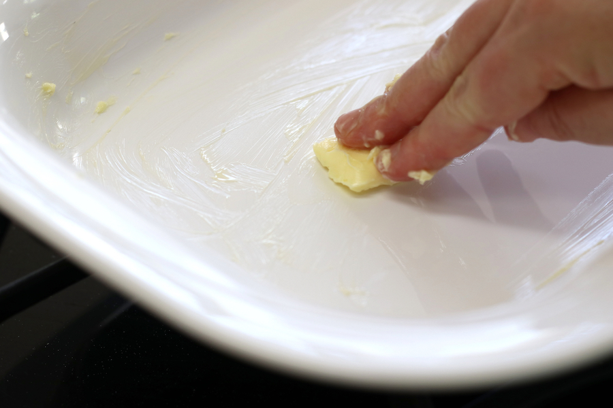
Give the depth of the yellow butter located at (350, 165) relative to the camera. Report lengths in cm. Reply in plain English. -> 19.4 cm.
